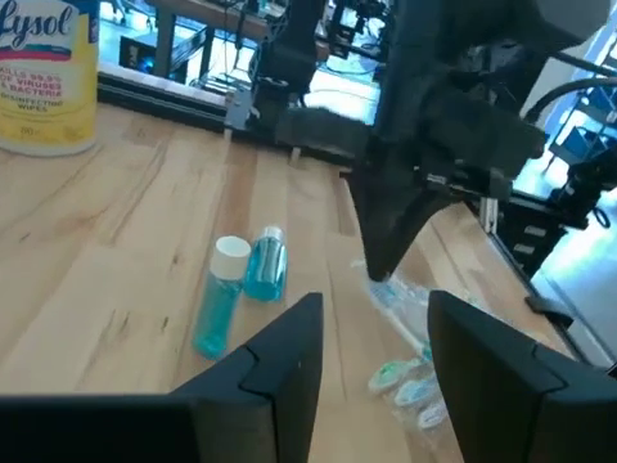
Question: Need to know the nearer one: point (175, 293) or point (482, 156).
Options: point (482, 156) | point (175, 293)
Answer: point (482, 156)

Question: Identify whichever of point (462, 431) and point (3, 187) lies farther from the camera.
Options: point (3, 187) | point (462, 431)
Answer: point (3, 187)

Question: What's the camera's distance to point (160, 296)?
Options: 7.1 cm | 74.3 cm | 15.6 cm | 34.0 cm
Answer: 34.0 cm

